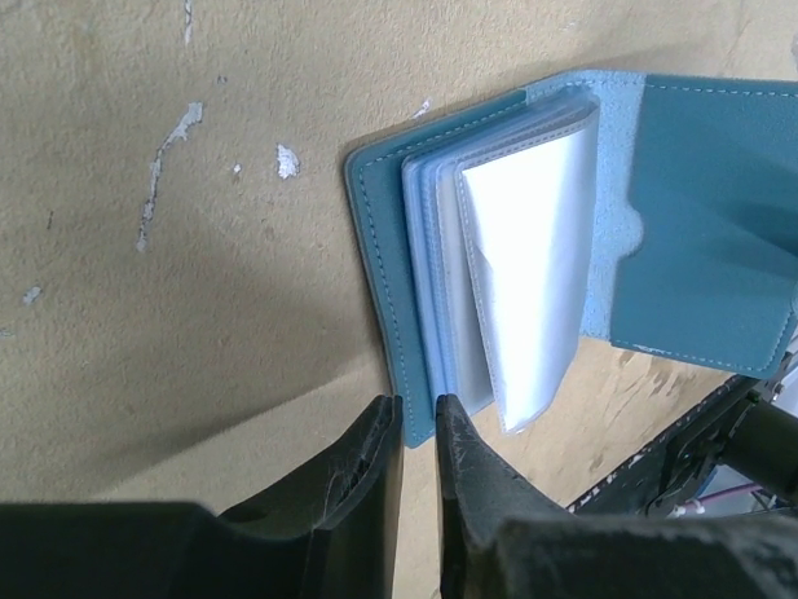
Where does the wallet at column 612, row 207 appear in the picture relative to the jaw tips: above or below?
Above.
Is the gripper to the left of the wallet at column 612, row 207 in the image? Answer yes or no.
Yes.
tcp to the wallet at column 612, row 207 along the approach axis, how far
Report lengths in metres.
Approximately 0.068 metres.
